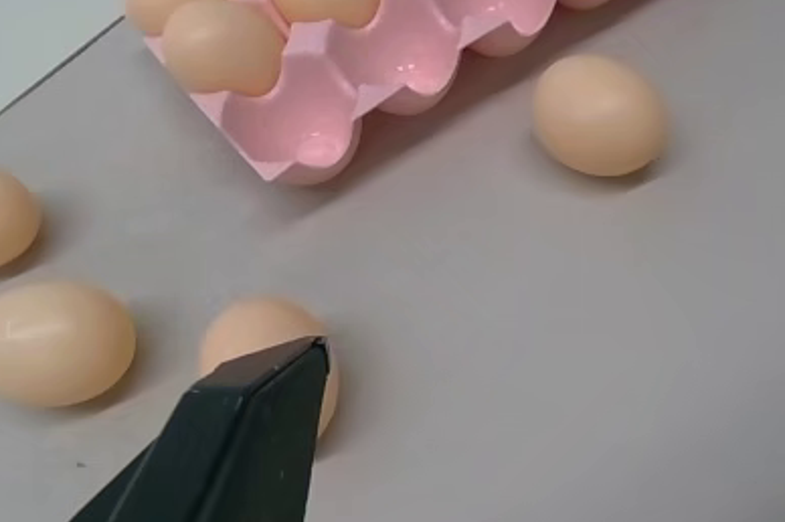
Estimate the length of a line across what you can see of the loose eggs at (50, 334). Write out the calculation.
Real size: about 3.8 cm
Endpoints: (50, 282), (50, 407)
Size in pixels = 407 - 282 = 125 px
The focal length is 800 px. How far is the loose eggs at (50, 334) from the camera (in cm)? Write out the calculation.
Depth = focal length * real size / size in pixels = 800 * 3.8 / 125 = 24.3 cm
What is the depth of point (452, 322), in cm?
25.1
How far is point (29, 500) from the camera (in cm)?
23.6
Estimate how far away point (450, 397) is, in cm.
23.7
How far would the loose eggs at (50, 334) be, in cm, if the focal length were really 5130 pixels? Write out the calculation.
Depth = focal length * real size / size in pixels = 5130 * 3.8 / 125 = 156.0 cm
